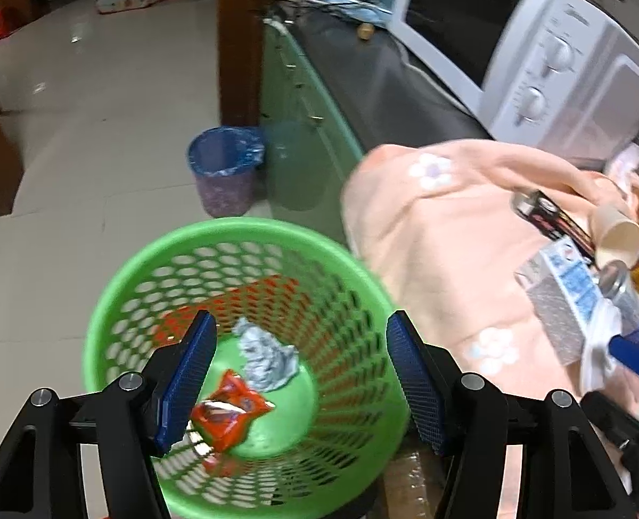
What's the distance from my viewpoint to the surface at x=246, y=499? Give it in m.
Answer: 0.212
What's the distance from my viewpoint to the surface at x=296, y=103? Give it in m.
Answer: 0.611
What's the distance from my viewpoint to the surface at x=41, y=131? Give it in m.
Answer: 1.252
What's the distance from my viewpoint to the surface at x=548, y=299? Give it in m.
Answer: 0.239
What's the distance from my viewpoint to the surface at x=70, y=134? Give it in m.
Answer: 1.275
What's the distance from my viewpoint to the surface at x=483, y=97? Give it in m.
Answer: 0.366
